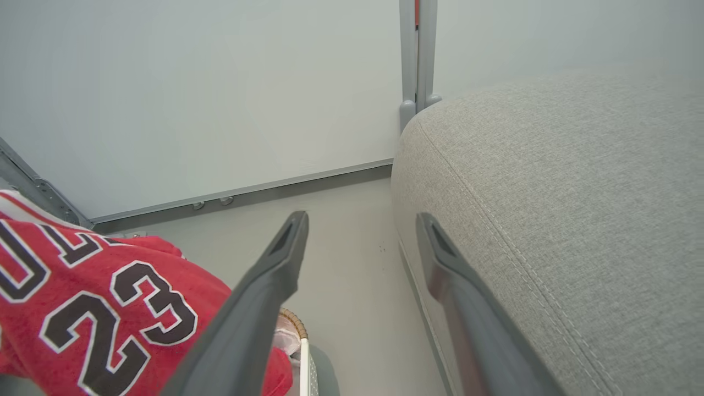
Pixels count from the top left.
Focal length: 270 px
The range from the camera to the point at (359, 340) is 52.4 cm.
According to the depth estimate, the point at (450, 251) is 8.6 cm from the camera.
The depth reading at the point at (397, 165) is 44.6 cm.
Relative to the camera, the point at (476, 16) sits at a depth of 58.7 cm.
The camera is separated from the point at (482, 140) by 30.4 cm.
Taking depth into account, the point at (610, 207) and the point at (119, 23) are 83.3 cm apart.
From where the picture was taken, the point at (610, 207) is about 19.8 cm away.
